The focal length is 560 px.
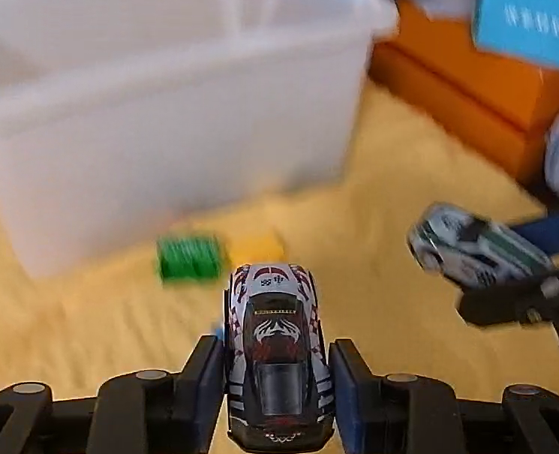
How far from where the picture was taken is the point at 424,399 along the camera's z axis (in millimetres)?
93

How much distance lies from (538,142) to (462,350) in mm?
200

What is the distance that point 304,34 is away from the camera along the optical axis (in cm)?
28.3

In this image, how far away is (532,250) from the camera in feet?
0.635

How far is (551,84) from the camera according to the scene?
1.184 ft

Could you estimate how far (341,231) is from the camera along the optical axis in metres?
0.353

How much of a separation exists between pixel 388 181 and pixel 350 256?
3.11 inches

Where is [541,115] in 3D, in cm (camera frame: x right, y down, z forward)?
(19.5, -8.3, 37.9)

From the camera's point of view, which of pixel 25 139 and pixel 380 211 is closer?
pixel 25 139

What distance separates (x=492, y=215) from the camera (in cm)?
36.6

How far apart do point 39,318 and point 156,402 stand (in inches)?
8.94

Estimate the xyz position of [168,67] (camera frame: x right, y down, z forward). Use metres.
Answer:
(-0.053, -0.076, 0.256)

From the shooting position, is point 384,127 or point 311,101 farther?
point 384,127

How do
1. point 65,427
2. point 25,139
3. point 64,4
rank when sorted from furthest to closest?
point 64,4 > point 25,139 > point 65,427

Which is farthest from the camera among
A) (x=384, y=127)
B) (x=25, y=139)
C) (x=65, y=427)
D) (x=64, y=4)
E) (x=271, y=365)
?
(x=384, y=127)

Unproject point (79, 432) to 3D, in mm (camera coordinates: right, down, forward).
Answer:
(-34, 35, 86)

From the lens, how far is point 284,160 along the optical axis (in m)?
0.358

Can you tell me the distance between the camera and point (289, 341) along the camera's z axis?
140mm

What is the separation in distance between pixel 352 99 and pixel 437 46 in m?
0.136

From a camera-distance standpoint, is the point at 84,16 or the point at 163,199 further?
the point at 84,16

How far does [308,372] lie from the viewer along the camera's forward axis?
0.136m

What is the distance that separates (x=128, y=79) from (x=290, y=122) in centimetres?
11.8

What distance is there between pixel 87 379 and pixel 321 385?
17.7 cm
